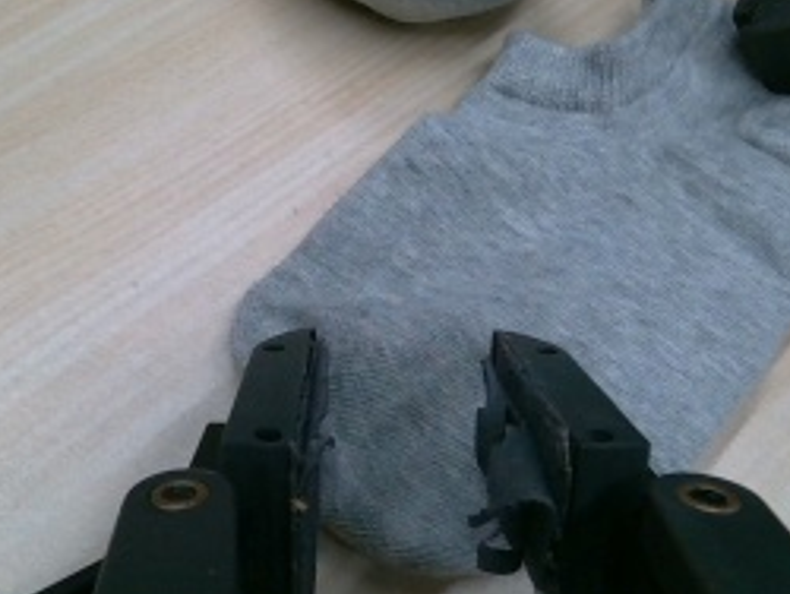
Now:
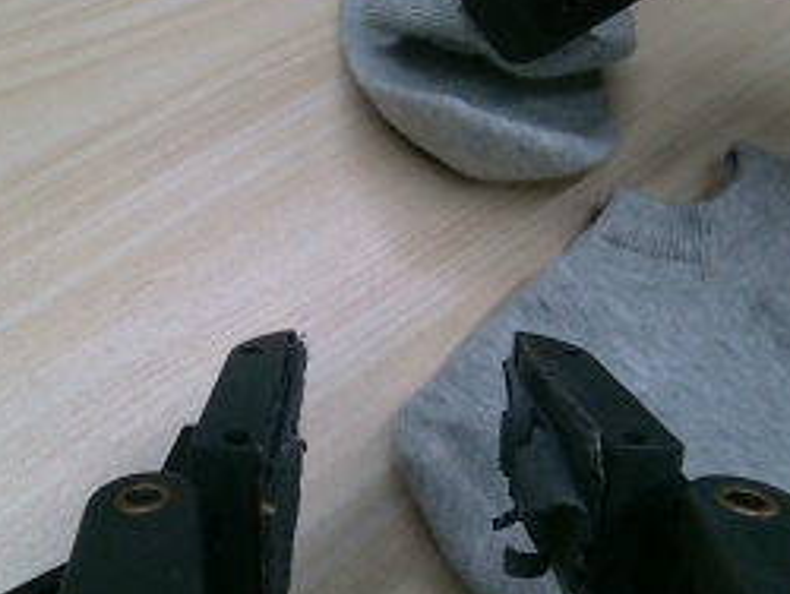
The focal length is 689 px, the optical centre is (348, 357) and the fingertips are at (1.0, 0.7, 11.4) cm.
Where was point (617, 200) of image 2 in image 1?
[512, 45]
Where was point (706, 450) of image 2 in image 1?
[592, 311]
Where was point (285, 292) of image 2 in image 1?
[143, 172]
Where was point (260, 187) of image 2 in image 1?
[119, 58]
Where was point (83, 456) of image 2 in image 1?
out of view
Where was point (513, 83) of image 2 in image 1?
out of view
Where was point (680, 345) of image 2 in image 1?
[571, 203]
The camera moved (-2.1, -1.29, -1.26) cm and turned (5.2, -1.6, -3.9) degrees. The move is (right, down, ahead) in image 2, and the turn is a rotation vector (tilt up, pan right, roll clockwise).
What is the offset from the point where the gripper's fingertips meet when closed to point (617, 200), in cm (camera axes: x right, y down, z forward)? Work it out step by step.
Match in image 1: (512, 45)
Lens distortion: small
With the camera's turn undone = (512, 45) rotated by (-5.2, 1.6, 3.9) degrees = (545, 128)
Disparity in x = 545 − 617 = -72 px
Pixels from centre = 545 − 348 = 197 px
Depth = (focal length × move right − pixels from centre × move ahead) / disparity = (689 × (-2.1) − 197 × (-1.26)) / (-72) = (-1446.9 − (-248.22)) / (-72) = -1198.68 / (-72) = 16.6 cm
Right of the camera = (x − centre x) × depth / focal length = (617 − 348) × 16.6 / 689 = 6.5 cm
Down from the camera = (y − centre y) × depth / focal length = (200 − 357) × 16.6 / 689 = -3.8 cm
Offset = (right, down, depth) − fingertips = (6.5, -3.8, 16.6) − (1.0, 0.7, 11.4) = (5.5, -4.5, 5.2) cm
Between the fingers? no
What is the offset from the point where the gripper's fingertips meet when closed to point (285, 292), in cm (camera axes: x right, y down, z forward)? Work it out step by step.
Match in image 1: (143, 172)
Lens distortion: small
With the camera's turn undone = (143, 172) rotated by (-5.2, 1.6, 3.9) degrees = (178, 226)
Disparity in x = 178 − 285 = -107 px
Pixels from centre = 178 − 348 = -170 px
Depth = (focal length × move right − pixels from centre × move ahead) / disparity = (689 × (-2.1) − (-170) × (-1.26)) / (-107) = (-1446.9 − 214.2) / (-107) = -1661.1 / (-107) = 15.5 cm
Right of the camera = (x − centre x) × depth / focal length = (285 − 348) × 15.5 / 689 = -1.4 cm
Down from the camera = (y − centre y) × depth / focal length = (292 − 357) × 15.5 / 689 = -1.5 cm
Offset = (right, down, depth) − fingertips = (-1.4, -1.5, 15.5) − (1.0, 0.7, 11.4) = (-2.4, -2.2, 4.1) cm
Between the fingers? no
